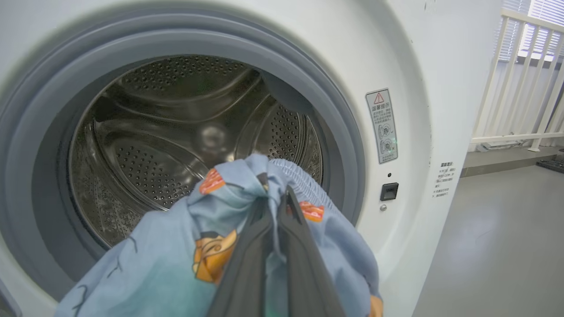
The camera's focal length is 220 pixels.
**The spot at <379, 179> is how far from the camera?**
8.7 in

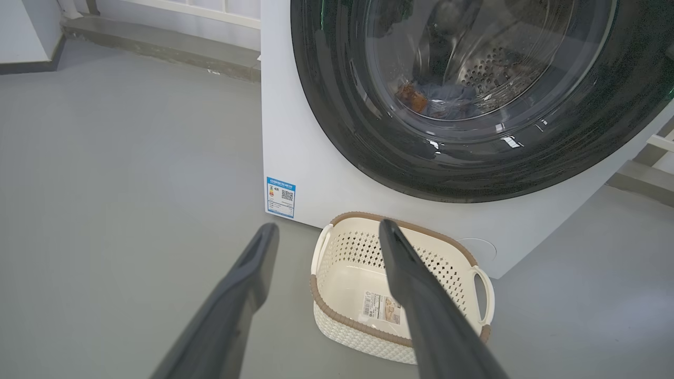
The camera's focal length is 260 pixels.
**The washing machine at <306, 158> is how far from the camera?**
18.1 in

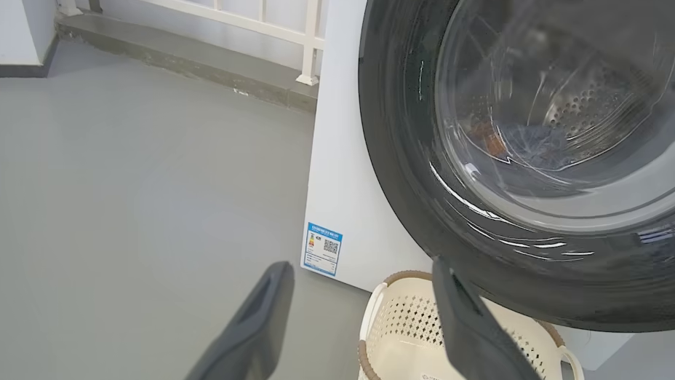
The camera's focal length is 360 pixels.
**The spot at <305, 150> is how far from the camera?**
36.6 in

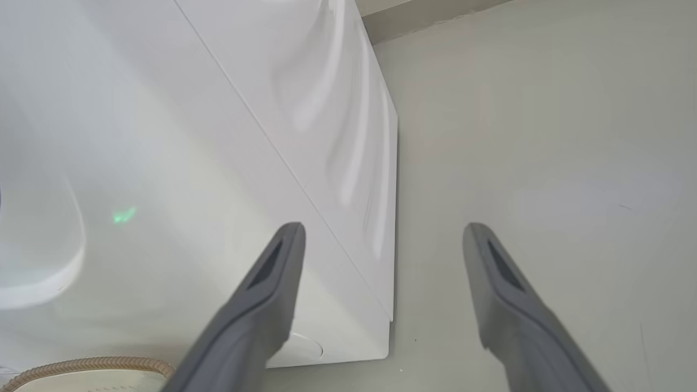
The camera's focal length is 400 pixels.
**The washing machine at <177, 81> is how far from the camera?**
7.3 in

